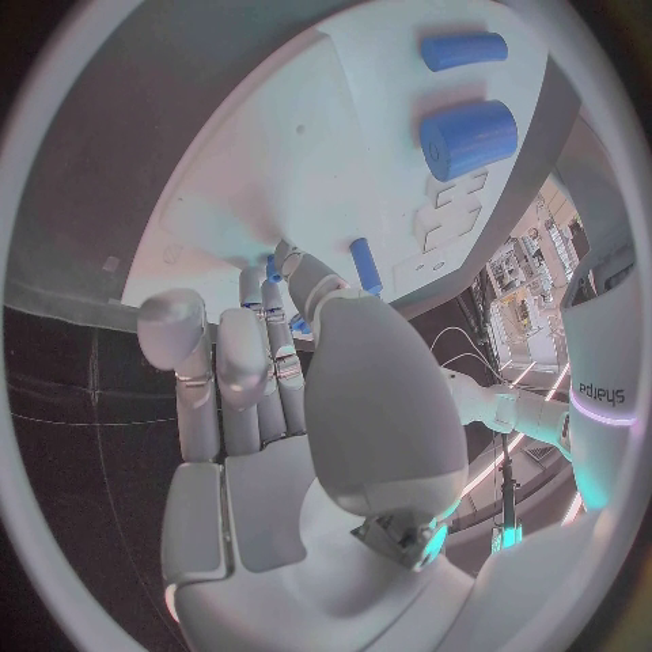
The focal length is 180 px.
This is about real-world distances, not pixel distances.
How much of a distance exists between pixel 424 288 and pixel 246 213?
41.8 cm

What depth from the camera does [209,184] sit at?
0.072m

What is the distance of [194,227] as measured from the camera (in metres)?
0.088

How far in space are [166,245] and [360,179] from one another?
5.67 inches

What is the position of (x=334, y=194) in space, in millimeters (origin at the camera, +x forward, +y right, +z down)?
(105, 10, -66)

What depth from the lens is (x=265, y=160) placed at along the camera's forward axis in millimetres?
74

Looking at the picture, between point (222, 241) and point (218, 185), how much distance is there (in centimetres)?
3.5

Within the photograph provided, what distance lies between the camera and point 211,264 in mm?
138

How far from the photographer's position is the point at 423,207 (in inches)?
5.57

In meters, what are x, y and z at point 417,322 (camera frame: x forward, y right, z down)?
(0.756, 0.441, -0.009)

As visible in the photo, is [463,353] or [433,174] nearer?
[433,174]

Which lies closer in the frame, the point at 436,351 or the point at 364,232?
the point at 364,232

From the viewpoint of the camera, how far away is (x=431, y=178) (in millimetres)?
112

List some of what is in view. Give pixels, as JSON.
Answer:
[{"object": "small blue peg", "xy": [299, 328]}]

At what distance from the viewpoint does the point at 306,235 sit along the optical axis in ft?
0.423

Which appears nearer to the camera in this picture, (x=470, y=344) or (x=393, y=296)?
(x=393, y=296)

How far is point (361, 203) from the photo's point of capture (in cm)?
11.7

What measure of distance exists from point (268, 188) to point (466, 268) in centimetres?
48.2
